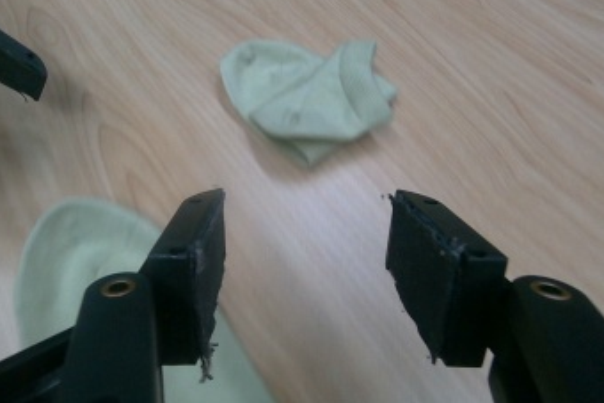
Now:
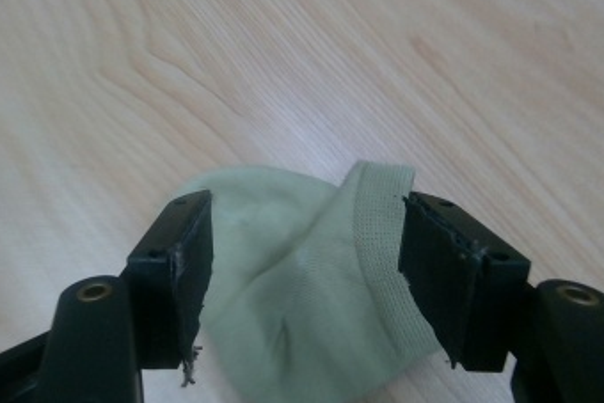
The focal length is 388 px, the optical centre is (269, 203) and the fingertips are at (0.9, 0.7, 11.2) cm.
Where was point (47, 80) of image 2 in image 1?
[145, 0]
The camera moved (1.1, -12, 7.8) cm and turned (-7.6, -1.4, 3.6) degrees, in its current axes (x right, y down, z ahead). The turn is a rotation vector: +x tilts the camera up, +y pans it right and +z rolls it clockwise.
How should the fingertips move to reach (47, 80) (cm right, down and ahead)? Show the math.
Same point in image 1: (145, 0)
Lens distortion: small
With the camera's turn undone = (145, 0) rotated by (7.6, 1.4, -3.6) degrees = (131, -60)
Disparity in y = -60 − 80 = -140 px
Pixels from centre = -60 − 203 = -263 px
Depth = (focal length × move down − pixels from centre × move ahead) ÷ disparity = (388 × (-12) − (-263) × 7.8) ÷ (-140) = (-4656 − (-2051.4)) ÷ (-140) = -2604.6 ÷ (-140) = 18.6 cm
Right of the camera ≈ -10.8 cm
Down from the camera ≈ -6.0 cm
From the fingertips = (right, down, depth) − fingertips = (-10.8, -6.0, 18.6) − (0.9, 0.7, 11.2) = (-11.7, -6.7, 7.4) cm
Between the fingers? no
